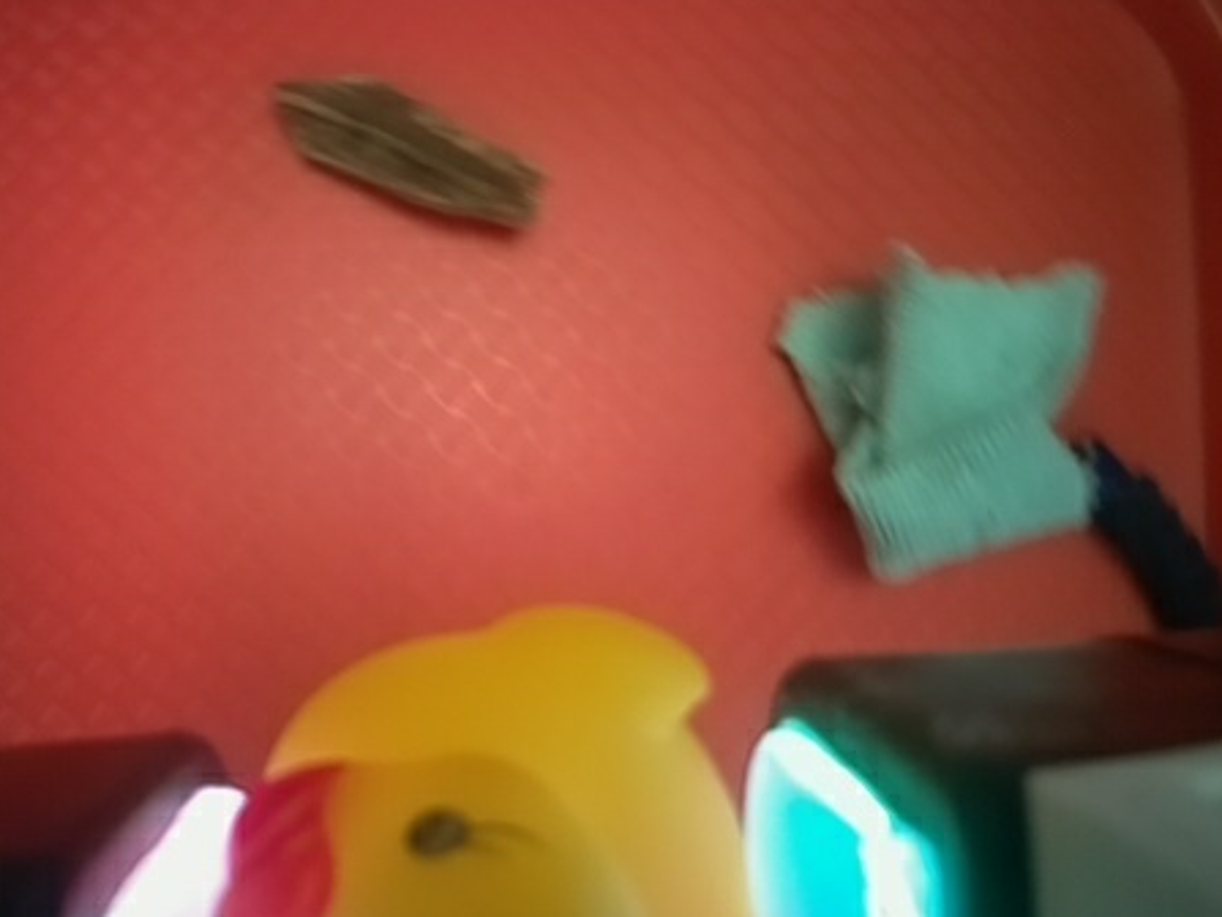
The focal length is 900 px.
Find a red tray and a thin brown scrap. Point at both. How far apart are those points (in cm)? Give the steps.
Red tray: at (233, 424), depth ≈ 21.4 cm
Thin brown scrap: at (361, 126), depth ≈ 20.8 cm
Offset in the image plane ≈ 7.6 cm
Depth offset = 21.4 - 20.8 = 0.6 cm
Total distance = √(offset in the image plane² + depth offset²) = √(7.6² + 0.6²) = 7.6 cm
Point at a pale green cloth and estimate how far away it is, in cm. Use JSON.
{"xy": [936, 372], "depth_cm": 20.1}
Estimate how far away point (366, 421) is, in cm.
21.6
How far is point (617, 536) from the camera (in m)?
0.223
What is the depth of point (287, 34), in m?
0.210
